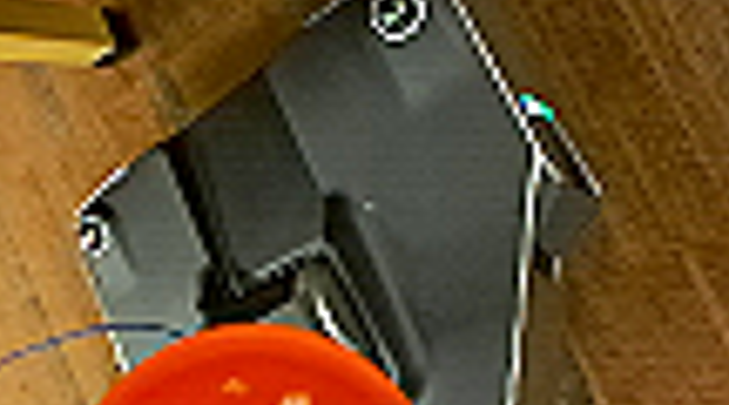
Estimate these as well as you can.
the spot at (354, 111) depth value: 25.8 inches
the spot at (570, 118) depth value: 32.7 inches
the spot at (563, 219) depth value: 24.3 inches
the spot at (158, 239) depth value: 31.8 inches
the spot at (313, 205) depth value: 28.4 inches
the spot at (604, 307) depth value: 33.4 inches
